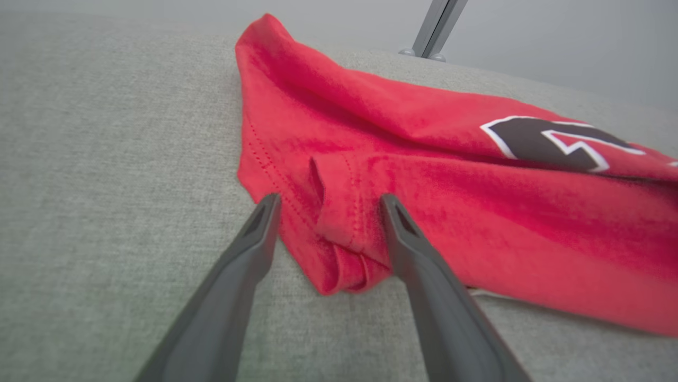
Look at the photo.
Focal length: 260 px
How far back from the lens is point (56, 362) in cm? Leave out the unit.

7.2

please estimate depth for point (168, 185)
In cm, please. Leave out the unit.

11.3

Measure the straight-line distance from point (385, 335) to point (247, 133). In cm, please. Leave out the unit.

10.8

Straight-line distance, point (56, 362) to point (478, 289) in cm? Leave out the unit.

14.6

Taking depth into account, what's the distance between point (113, 153) and point (327, 74) in cm? Leave out the unit.

11.0

Give me the range from the camera to point (478, 289). In cm, please. Leave out the unit.

10.3

How far into the scene is point (327, 74), counting from the camera in cm? Leave out the unit.

13.3

